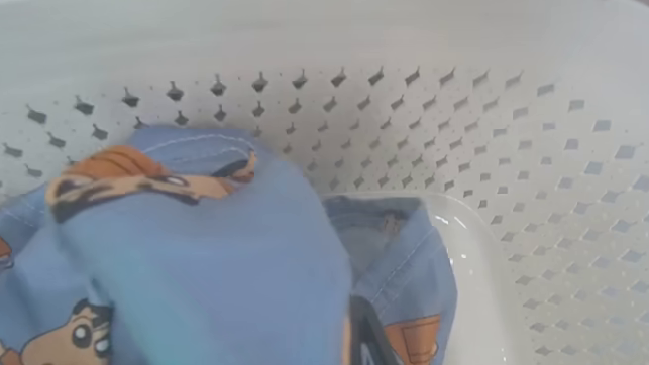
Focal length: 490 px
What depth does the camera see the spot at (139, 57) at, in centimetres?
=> 13 cm
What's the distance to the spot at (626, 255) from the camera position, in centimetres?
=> 17 cm
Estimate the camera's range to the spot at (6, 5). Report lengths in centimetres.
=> 11 cm
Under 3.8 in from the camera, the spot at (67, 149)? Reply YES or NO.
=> NO
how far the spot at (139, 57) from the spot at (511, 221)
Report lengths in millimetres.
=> 161 mm
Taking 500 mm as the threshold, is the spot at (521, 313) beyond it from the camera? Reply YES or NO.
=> NO
